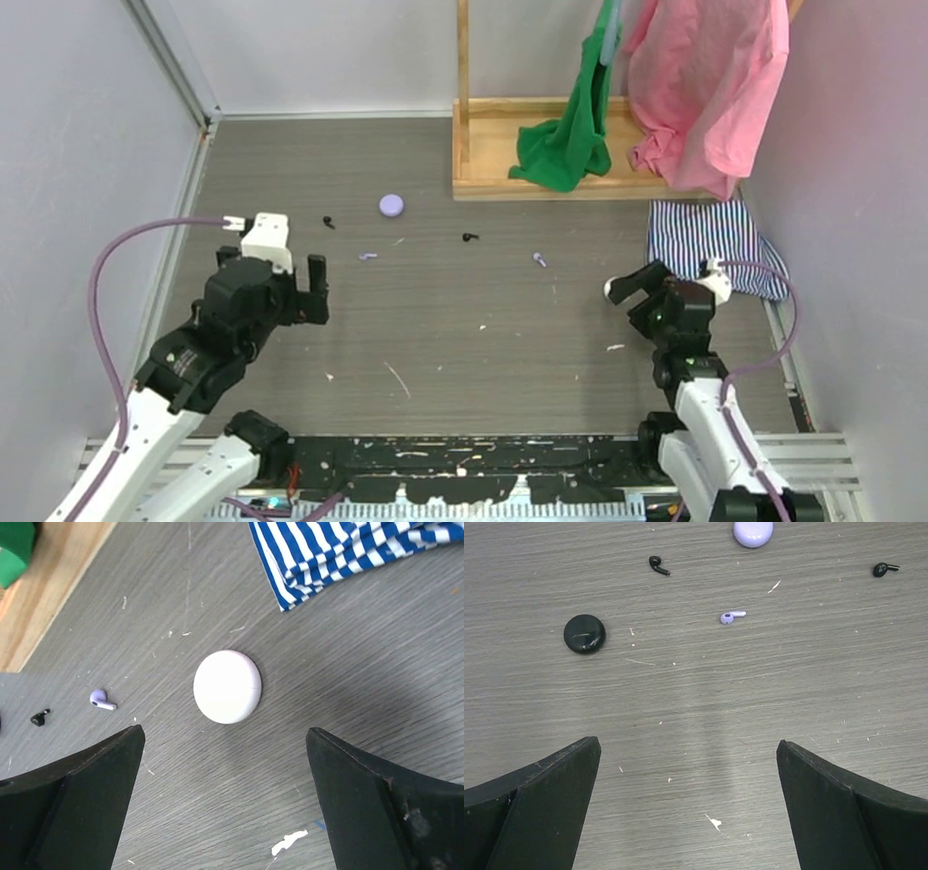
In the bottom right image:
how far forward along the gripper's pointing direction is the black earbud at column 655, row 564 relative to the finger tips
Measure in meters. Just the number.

0.303

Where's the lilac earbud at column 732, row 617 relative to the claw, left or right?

right

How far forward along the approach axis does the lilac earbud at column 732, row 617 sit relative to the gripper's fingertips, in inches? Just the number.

9.2

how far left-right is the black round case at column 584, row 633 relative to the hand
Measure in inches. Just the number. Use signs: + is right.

-4.8

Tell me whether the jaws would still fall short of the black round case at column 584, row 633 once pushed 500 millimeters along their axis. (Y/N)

N.

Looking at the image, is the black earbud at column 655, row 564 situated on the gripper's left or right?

left

